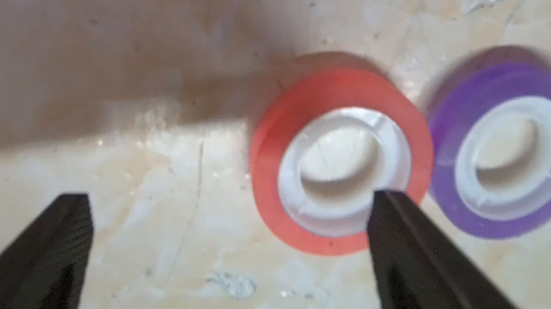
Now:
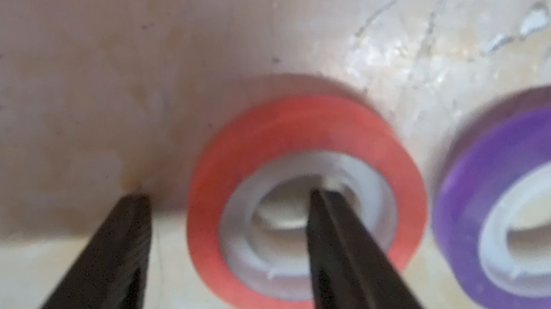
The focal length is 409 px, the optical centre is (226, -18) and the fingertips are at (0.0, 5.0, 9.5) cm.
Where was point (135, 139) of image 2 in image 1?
[196, 60]
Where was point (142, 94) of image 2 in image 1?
[208, 21]
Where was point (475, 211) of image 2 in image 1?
[452, 142]
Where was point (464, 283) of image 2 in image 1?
[443, 204]
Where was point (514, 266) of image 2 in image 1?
[481, 194]
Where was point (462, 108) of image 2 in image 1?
[445, 57]
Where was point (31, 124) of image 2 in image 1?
[118, 39]
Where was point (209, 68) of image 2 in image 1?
[262, 5]
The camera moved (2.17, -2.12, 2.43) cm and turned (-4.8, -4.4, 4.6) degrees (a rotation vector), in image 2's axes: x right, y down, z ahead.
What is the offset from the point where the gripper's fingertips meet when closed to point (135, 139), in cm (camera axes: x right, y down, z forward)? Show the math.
In image 1: (196, 60)
Lens distortion: small
With the camera's turn undone = (196, 60) rotated by (4.8, 4.4, -4.6) degrees = (233, 26)
Disparity in y = 26 − 139 = -113 px
Pixels from centre = 26 − (-18) = 44 px
Depth = (focal length × move down − pixels from centre × move ahead) / disparity = (409 × (-2.12) − 44 × 2.43) / (-113) = (-867.08 − 106.92) / (-113) = -974 / (-113) = 8.6 cm
Right of the camera ≈ -1.9 cm
Down from the camera ≈ 3.1 cm
From the fingertips = (right, down, depth) − fingertips = (-1.9, 3.1, 8.6) − (0.0, 5.0, 9.5) = (-1.9, -1.9, -0.9) cm
Would closing now pinch that exact spot? no
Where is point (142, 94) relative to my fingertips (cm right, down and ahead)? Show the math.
In image 1: (208, 21)
Lens distortion: small
With the camera's turn undone = (208, 21) rotated by (4.8, 4.4, -4.6) degrees = (241, -13)
Disparity in y = -13 − 94 = -107 px
Pixels from centre = -13 − (-18) = 5 px
Depth = (focal length × move down − pixels from centre × move ahead) / disparity = (409 × (-2.12) − 5 × 2.43) / (-107) = (-867.08 − 12.15) / (-107) = -879.23 / (-107) = 8.2 cm
Right of the camera = (x − centre x) × depth / focal length = (142 − 226) × 8.2 / 409 = -1.7 cm
Down from the camera = (y − centre y) × depth / focal length = (94 − (-18)) × 8.2 / 409 = 2.2 cm
From the fingertips = (right, down, depth) − fingertips = (-1.7, 2.2, 8.2) − (0.0, 5.0, 9.5) = (-1.7, -2.8, -1.3) cm
Would closing now pinch that exact spot? no
